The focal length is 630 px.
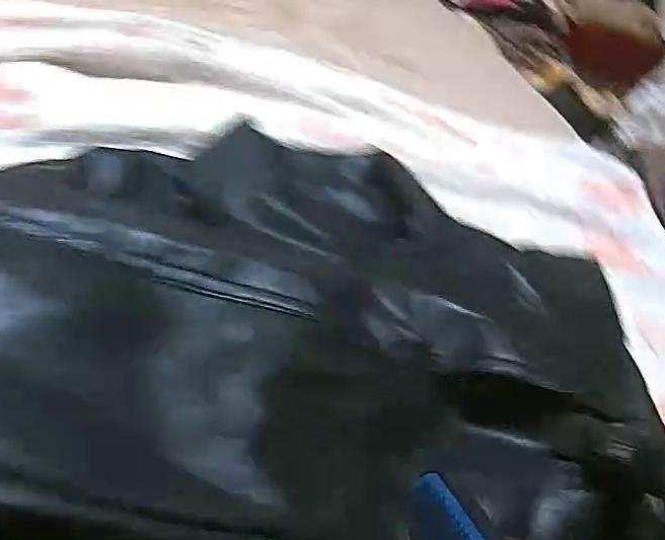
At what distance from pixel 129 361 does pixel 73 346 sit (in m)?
0.021

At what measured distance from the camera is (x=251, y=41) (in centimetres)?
68.7

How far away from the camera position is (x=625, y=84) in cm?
179.8

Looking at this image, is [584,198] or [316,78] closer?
[316,78]

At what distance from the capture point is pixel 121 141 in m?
0.388

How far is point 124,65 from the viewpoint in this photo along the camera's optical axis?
0.461 m

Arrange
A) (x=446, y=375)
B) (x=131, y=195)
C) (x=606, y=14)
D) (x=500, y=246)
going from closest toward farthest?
(x=446, y=375), (x=131, y=195), (x=500, y=246), (x=606, y=14)

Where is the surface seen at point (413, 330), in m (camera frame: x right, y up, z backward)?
(0.038, -0.027, -0.290)

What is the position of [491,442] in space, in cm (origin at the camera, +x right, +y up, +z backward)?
(7.4, -7.4, -26.8)

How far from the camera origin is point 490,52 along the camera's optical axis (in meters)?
1.239

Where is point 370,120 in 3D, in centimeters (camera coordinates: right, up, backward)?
(4.1, 14.3, -59.4)

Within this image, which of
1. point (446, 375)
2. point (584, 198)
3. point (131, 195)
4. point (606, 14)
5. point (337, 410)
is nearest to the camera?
point (337, 410)

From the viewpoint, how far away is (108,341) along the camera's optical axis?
211 millimetres

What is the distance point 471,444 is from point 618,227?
0.533 m

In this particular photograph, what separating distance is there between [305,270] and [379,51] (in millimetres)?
677

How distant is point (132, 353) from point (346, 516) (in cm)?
9.7

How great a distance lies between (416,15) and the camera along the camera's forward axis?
1.217 meters

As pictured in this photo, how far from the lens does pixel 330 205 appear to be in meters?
0.416

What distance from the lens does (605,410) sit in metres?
0.327

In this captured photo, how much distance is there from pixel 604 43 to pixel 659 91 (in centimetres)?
26.1

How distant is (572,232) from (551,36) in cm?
127.1

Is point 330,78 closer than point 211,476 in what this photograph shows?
No
